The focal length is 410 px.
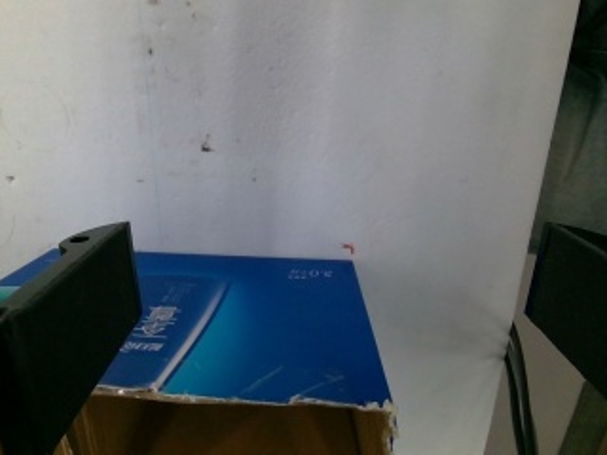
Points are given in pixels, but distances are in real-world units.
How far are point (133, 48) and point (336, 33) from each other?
0.469 feet

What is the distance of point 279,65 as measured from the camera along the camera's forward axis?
0.290 metres

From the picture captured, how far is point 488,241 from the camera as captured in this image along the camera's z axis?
333 mm

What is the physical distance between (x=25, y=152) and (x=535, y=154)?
0.387 m

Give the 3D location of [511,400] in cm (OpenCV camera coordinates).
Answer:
(18.6, 15.6, 37.1)

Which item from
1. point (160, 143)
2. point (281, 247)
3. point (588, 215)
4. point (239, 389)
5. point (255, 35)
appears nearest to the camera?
point (239, 389)

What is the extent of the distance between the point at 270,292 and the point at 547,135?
0.235 m

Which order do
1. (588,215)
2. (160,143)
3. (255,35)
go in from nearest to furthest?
1. (255,35)
2. (160,143)
3. (588,215)

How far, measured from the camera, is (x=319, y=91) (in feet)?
0.971

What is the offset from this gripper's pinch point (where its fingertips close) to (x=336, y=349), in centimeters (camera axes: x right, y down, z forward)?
(0.9, 5.9, 10.7)

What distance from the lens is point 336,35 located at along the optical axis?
28.5 centimetres

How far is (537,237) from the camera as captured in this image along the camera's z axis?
38.9 centimetres

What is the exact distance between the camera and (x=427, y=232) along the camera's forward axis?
1.082 feet

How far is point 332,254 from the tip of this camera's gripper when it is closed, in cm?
22.2

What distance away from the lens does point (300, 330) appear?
0.236 m

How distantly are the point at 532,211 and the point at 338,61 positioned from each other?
0.191 m

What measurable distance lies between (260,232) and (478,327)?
8.06 inches

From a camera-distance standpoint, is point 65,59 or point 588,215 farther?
point 588,215

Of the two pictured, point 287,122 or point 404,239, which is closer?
point 287,122

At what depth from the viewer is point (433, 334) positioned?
0.358 meters

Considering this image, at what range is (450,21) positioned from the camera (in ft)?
0.932

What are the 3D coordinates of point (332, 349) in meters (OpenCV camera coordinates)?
(0.016, 0.065, 0.219)

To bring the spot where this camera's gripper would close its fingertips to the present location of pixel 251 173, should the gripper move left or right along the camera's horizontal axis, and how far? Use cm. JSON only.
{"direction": "left", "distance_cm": 4.8}

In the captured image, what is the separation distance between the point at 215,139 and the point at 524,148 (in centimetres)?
23.2

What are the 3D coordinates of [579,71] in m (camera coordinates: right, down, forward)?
(0.265, -0.150, 0.397)

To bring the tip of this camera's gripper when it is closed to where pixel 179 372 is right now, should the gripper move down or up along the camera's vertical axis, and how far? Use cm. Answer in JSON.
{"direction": "down", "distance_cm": 6.3}

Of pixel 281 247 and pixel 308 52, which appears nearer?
pixel 308 52
